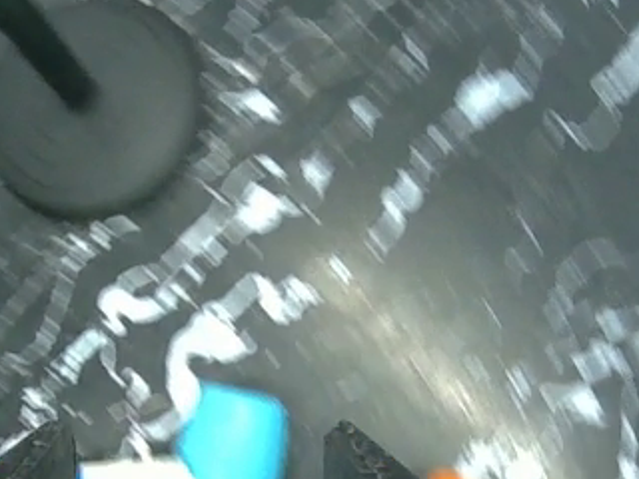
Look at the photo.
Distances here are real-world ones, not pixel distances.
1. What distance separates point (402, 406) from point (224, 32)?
Around 0.190 meters.
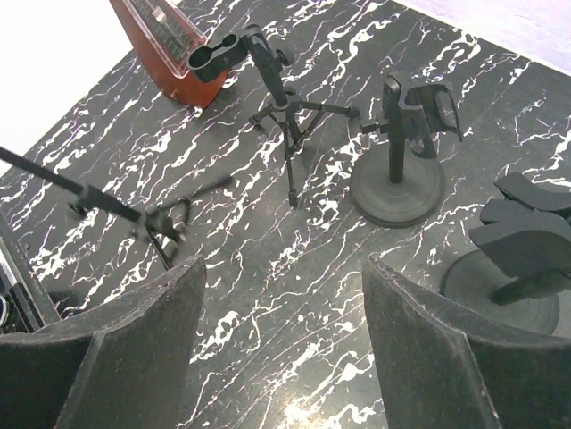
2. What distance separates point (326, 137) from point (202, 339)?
Around 0.318 meters.
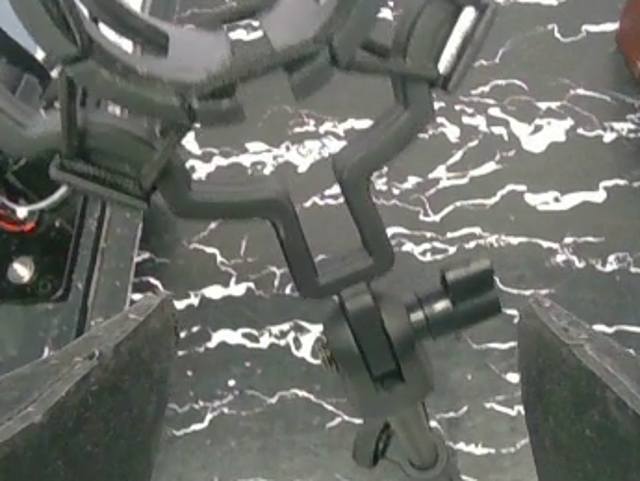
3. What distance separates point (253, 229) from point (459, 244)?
Around 0.145 meters.
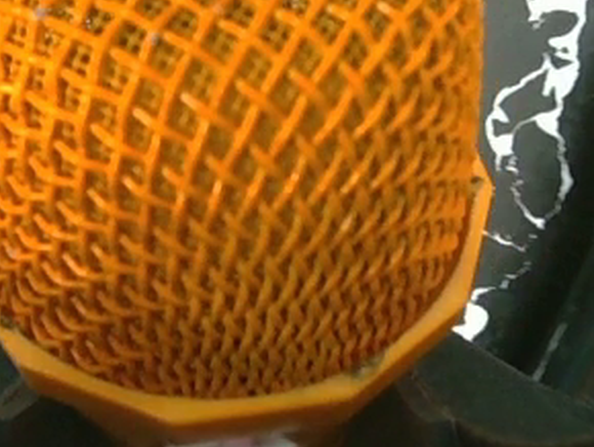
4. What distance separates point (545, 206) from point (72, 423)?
Around 0.156 meters.
